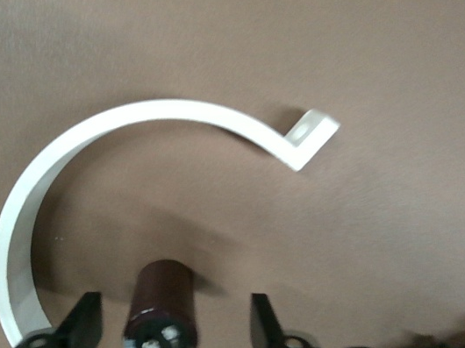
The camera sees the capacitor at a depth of 13 centimeters.
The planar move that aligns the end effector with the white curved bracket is 7 centimeters left and 1 centimeter up.
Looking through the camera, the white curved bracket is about 15 centimeters away.
